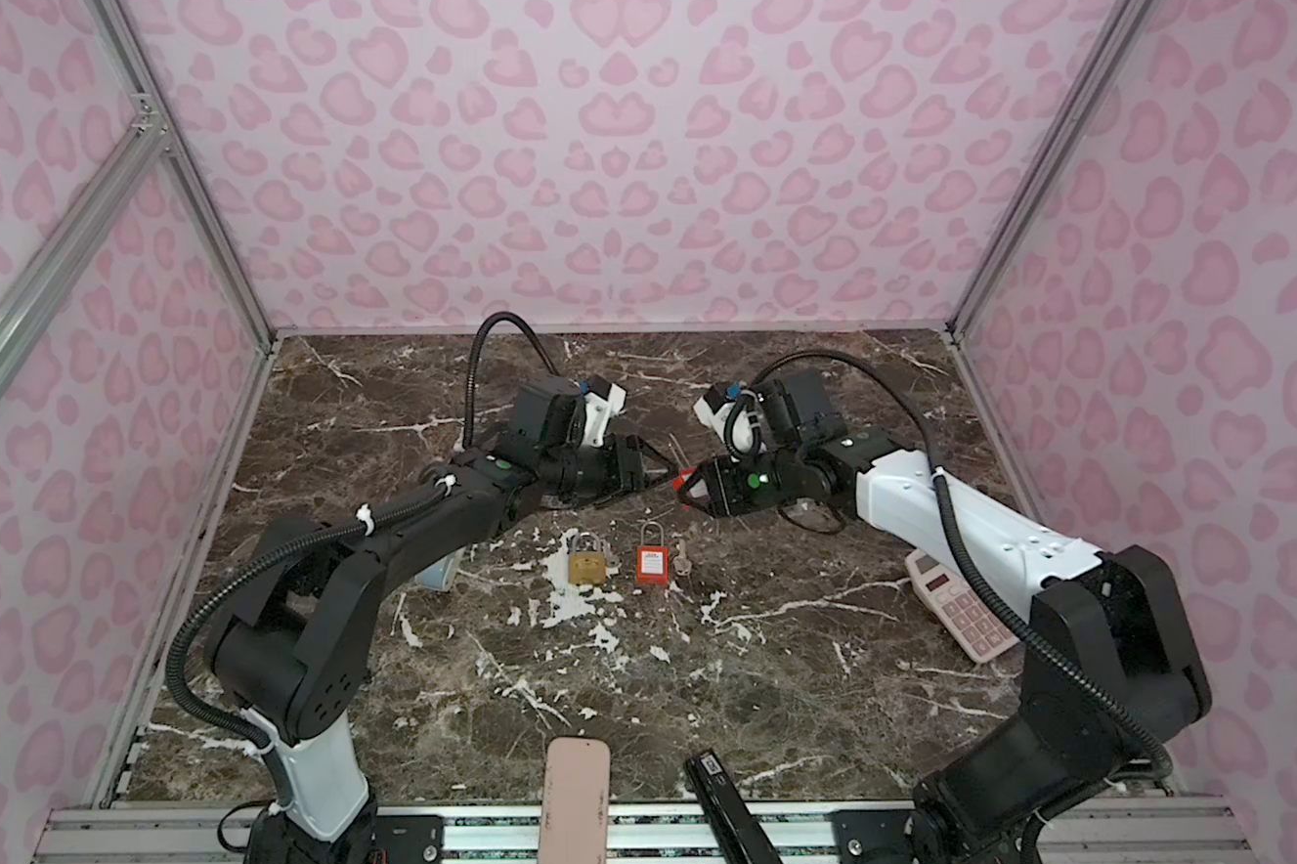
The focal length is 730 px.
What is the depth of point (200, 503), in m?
1.083
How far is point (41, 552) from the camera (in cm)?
77.8
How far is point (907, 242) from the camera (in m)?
1.140
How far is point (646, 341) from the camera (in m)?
1.219
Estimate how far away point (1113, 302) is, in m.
0.938
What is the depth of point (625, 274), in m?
1.179
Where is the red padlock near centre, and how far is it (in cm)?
(654, 561), 94.1 cm
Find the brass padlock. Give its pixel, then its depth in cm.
(585, 563), 94.6 cm
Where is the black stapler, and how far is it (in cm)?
(759, 863), 69.9 cm
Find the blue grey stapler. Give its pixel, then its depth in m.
(432, 579), 0.921 m
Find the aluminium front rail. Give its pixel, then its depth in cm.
(1123, 861), 74.6 cm
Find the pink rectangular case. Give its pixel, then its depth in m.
(573, 847), 0.731 m
